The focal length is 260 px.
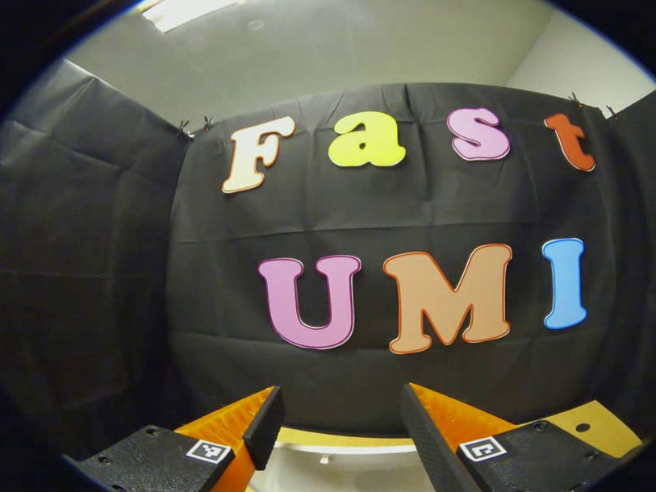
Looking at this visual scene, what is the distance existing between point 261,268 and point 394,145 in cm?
56.3

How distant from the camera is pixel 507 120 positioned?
0.56m

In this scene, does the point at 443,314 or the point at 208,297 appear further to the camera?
the point at 208,297

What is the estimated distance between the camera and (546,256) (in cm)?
49.2

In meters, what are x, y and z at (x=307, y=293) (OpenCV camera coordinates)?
(-0.056, 0.149, 0.686)

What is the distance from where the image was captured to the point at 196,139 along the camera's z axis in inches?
35.69

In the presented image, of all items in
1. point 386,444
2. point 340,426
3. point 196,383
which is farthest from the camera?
point 196,383

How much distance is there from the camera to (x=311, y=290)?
68.4cm

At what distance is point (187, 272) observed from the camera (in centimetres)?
80.8

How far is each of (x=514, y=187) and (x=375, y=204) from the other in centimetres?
40.0

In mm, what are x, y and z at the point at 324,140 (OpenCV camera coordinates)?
(-14, -372, 733)

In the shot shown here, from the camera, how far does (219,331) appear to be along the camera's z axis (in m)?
0.76

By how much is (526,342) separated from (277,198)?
861 mm

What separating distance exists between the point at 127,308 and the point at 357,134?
3.006 ft

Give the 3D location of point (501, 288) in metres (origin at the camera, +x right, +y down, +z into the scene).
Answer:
(0.438, 0.115, 0.530)

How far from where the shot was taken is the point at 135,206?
2.100ft

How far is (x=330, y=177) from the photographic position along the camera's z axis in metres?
0.71

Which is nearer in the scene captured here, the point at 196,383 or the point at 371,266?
the point at 371,266

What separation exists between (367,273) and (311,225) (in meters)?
0.22

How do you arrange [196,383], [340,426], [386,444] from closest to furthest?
[386,444]
[340,426]
[196,383]

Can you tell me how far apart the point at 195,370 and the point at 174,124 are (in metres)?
1.10

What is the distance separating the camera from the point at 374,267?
639 millimetres
